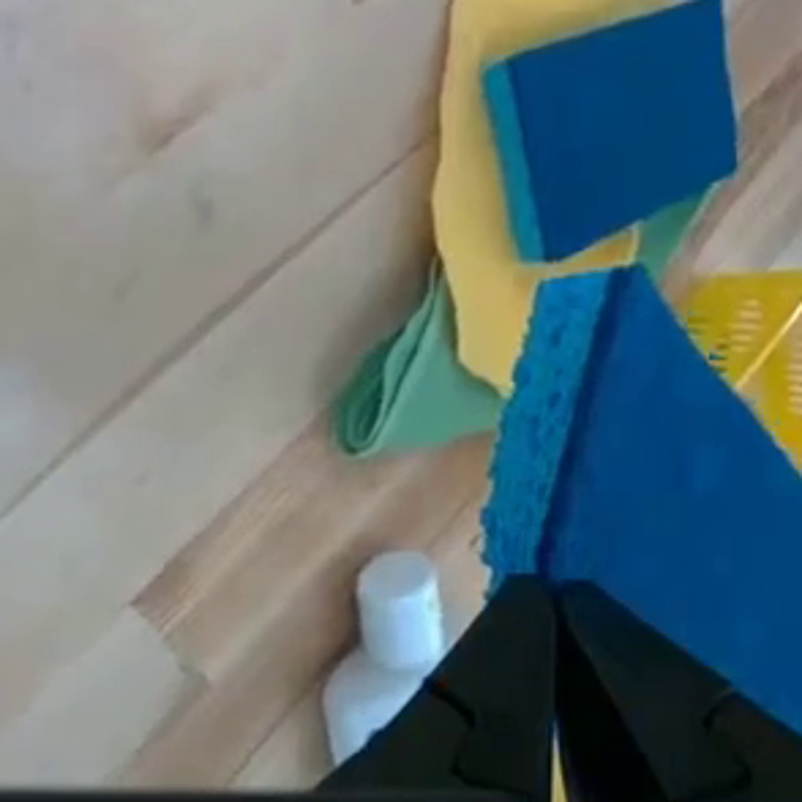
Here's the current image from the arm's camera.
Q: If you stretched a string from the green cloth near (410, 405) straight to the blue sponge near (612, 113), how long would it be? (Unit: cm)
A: roughly 11.8 centimeters
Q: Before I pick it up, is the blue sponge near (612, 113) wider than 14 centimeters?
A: Nope
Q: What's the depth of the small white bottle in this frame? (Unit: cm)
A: Depth: 28.8 centimeters.
